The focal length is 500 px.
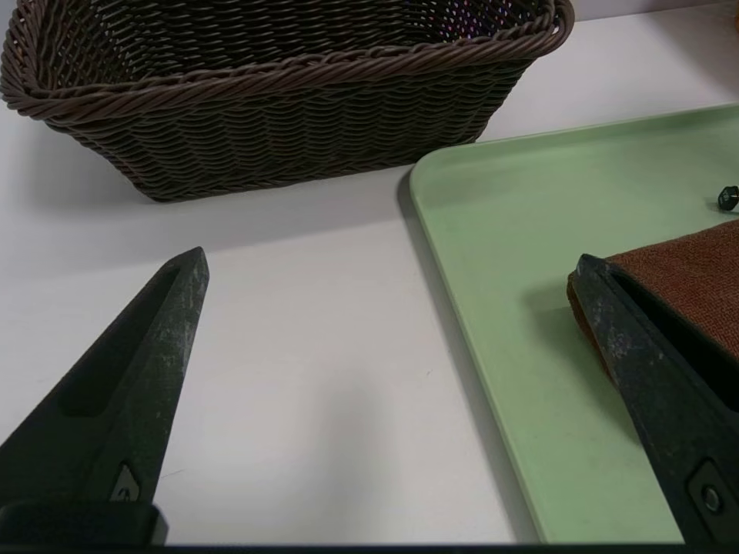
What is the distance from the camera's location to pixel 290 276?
287mm

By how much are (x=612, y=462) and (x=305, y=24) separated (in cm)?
36.8

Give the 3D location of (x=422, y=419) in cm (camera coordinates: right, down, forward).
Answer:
(2.5, 6.7, 23.4)

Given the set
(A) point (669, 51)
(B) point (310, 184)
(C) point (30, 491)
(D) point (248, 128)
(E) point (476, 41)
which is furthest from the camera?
(A) point (669, 51)

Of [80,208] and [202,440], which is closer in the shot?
[202,440]

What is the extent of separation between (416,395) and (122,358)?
179mm

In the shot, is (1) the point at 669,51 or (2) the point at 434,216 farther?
(1) the point at 669,51

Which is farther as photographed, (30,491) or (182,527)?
(182,527)

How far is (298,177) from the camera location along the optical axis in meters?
0.328

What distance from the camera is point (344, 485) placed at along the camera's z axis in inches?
8.50

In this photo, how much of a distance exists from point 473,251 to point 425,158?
0.241 ft

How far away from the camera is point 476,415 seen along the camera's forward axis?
23.5 cm

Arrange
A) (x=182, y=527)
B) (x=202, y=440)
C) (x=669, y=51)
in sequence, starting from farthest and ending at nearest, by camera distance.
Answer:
(x=669, y=51)
(x=202, y=440)
(x=182, y=527)

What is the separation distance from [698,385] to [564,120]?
1.100 feet

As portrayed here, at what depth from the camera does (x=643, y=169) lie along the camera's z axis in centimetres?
33.2

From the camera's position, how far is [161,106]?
231 millimetres

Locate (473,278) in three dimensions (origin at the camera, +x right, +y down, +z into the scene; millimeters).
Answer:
(58, 1, 281)

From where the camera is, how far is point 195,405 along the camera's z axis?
0.239m

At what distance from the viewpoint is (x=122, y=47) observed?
1.187 ft

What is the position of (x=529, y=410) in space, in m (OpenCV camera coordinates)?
(0.074, 0.062, 0.234)

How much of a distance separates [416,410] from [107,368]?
178 millimetres

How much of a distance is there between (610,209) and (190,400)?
0.268 meters

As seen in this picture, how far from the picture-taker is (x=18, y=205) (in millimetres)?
327
